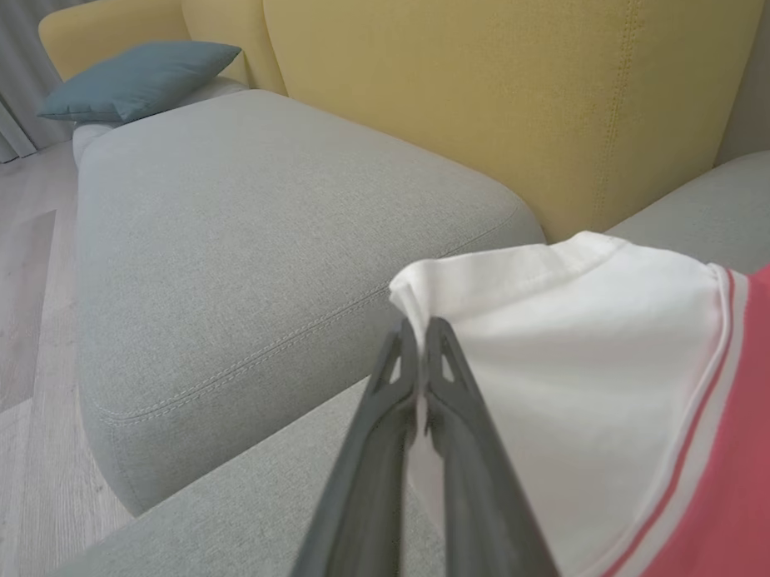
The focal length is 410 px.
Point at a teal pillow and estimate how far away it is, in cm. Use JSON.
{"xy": [128, 88], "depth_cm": 110.5}
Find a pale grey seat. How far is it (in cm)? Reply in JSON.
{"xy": [261, 207], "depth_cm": 51.7}
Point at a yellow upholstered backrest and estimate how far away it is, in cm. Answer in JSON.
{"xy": [561, 78], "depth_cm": 45.7}
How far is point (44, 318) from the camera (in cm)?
105.8
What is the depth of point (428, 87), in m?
0.659
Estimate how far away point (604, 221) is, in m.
0.536
